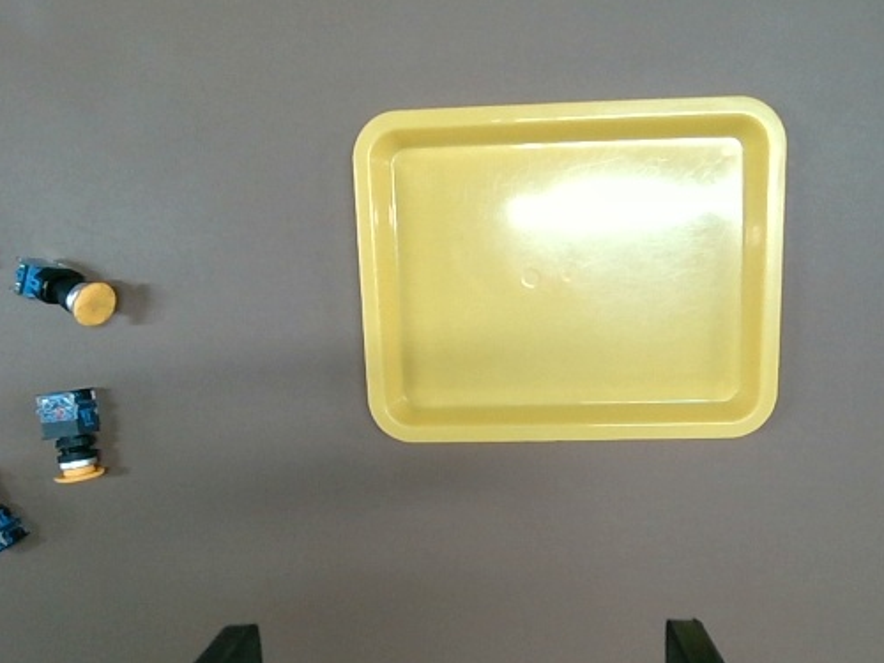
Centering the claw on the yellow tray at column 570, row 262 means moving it 64 millimeters right and 113 millimeters up.
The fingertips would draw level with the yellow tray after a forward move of 414 millimeters.
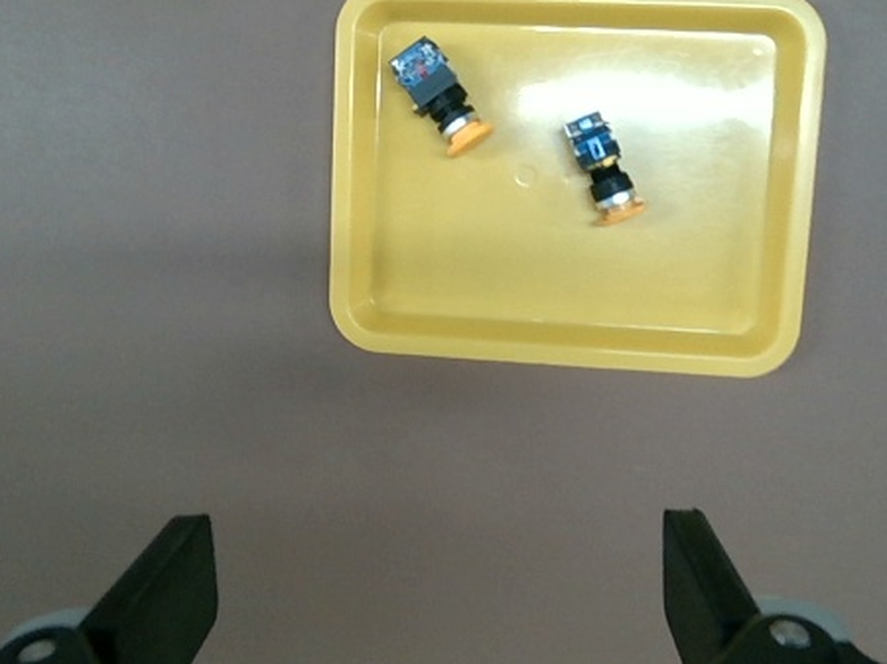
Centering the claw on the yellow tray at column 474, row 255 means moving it 3 millimeters right and 7 millimeters up.
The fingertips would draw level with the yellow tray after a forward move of 407 millimeters.
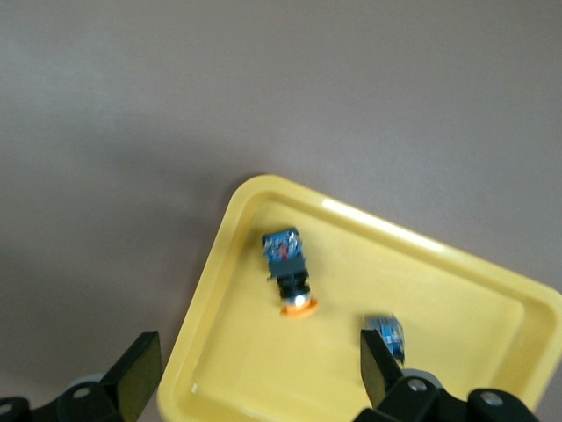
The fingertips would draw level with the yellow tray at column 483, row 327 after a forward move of 161 millimeters.
